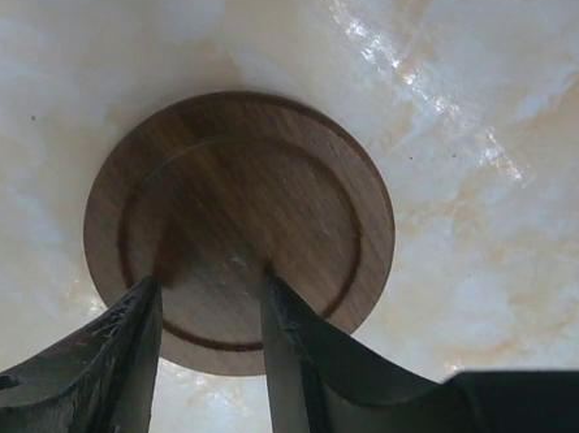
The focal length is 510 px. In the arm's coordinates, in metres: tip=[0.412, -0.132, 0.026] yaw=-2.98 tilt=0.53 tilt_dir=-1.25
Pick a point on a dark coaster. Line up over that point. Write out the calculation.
Dark coaster: pixel (238, 207)
Where the gripper would land: (214, 285)
Gap right in the picture ~ 0.007 m
Gap up in the picture ~ 0.025 m
Picture right, in the arm's axes = (cos(yaw), sin(yaw)) = (cos(-2.98), sin(-2.98)) = (-0.987, -0.161)
Picture up, in the arm's axes = (-sin(yaw), cos(yaw)) = (0.161, -0.987)
Move = gap right * picture right + gap up * picture up = 0.007 * (-0.987, -0.161) + 0.025 * (0.161, -0.987) = (-0.003, -0.026) m
Goal = tip + move = (0.412, -0.132) + (-0.003, -0.026) = (0.409, -0.158) m
Distance to move = sqrt((-0.003)**2 + (-0.026)**2) = 0.026 m
Lined up before moving (within 0.02 m)? 0.026 >= 0.02, so no
